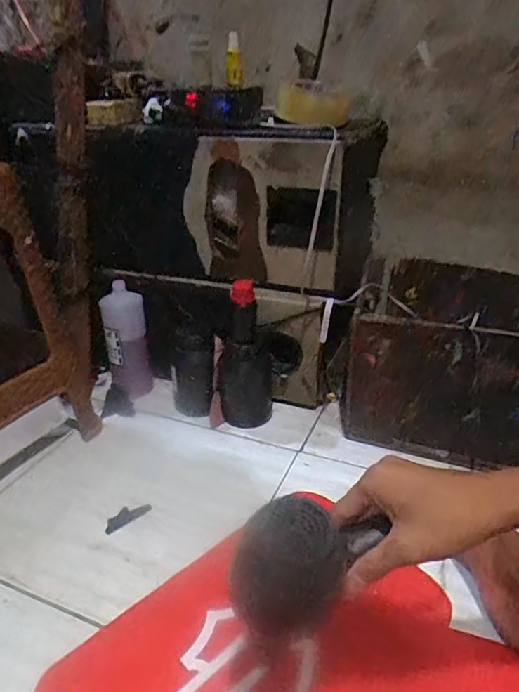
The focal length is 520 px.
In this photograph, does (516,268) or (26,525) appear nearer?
(26,525)

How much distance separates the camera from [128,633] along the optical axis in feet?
1.955

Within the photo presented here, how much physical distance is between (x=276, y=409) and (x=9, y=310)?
1.618ft

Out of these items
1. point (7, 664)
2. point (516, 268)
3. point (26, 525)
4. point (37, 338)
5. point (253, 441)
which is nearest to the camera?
point (7, 664)

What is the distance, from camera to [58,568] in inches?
26.80

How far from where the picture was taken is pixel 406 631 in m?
0.593

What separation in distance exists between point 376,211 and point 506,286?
317 millimetres

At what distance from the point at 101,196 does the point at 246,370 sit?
16.59 inches

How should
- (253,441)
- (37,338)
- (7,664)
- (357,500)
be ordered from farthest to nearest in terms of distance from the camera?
(253,441)
(37,338)
(7,664)
(357,500)

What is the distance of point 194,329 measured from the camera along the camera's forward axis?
3.213ft

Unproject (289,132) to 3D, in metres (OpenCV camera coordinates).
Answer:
(0.046, -0.330, 0.813)

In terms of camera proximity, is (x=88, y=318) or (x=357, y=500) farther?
(x=88, y=318)

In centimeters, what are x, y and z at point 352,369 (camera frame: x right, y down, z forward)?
(14.9, 3.9, 84.2)

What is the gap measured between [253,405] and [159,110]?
1.801ft

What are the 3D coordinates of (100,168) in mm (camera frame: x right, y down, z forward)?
(-290, -321, 944)

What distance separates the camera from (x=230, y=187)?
33.60 inches

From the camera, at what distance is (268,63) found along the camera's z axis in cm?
93.4

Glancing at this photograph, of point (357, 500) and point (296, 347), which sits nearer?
point (357, 500)

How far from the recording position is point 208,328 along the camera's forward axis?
96.9 centimetres

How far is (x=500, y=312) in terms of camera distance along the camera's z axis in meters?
1.107

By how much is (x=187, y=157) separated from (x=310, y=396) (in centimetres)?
48.1

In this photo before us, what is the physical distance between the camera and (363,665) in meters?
0.564

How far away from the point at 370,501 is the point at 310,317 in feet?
1.807
